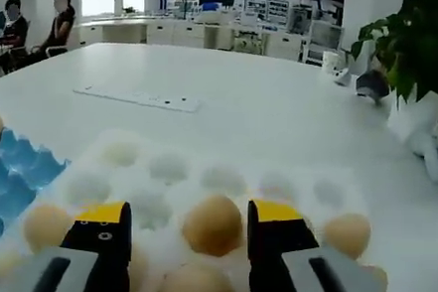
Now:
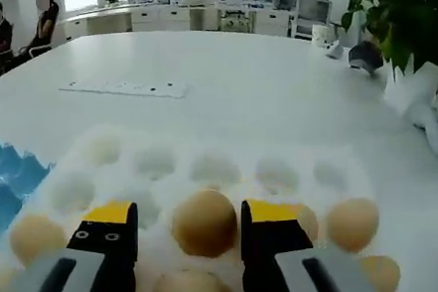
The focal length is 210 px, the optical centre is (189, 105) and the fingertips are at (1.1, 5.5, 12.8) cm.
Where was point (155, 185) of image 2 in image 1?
[169, 189]
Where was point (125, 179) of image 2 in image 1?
[140, 182]
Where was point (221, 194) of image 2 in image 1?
[229, 200]
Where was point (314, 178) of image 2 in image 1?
[314, 194]
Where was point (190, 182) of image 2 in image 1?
[201, 189]
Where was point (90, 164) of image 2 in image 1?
[106, 165]
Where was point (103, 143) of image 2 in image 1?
[119, 147]
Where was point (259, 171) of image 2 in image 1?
[263, 185]
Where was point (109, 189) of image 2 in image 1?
[124, 189]
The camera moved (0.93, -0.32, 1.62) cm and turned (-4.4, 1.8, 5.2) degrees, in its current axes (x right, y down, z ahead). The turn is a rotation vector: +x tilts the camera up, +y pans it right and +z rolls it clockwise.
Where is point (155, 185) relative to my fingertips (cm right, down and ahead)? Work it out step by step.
Same point in image 1: (169, 189)
Lens distortion: small
Corrected for the turn = (169, 189) rotated by (4.4, -1.8, -5.2) degrees = (170, 173)
Parallax in x = 170 − 155 = 15 px
Pixels from centre = 170 − 189 = -19 px
Depth = (focal length × move right − pixels from centre × move ahead) / parallax = (210 × 0.93 − (-19) × 1.62) / 15 = (195.3 − (-30.78)) / 15 = 226.08 / 15 = 15.1 cm
Right of the camera ≈ -2.6 cm
Down from the camera ≈ 6.1 cm
From the fingertips = (right, down, depth) − fingertips = (-2.6, 6.1, 15.1) − (1.1, 5.5, 12.8) = (-3.7, 0.6, 2.3) cm
Is that point where the fingertips would close? no
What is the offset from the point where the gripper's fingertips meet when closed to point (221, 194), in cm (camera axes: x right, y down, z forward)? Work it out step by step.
Same point in image 1: (229, 200)
Lens distortion: too large to triangulate
Depth by eye ≈ 12.0 cm
Right of the camera ≈ 2.0 cm
Down from the camera ≈ 5.5 cm
From the fingertips = (right, down, depth) − fingertips = (2.0, 5.5, 12.0) − (1.1, 5.5, 12.8) = (0.9, 0.0, -0.8) cm
Is that point where the fingertips would close? yes
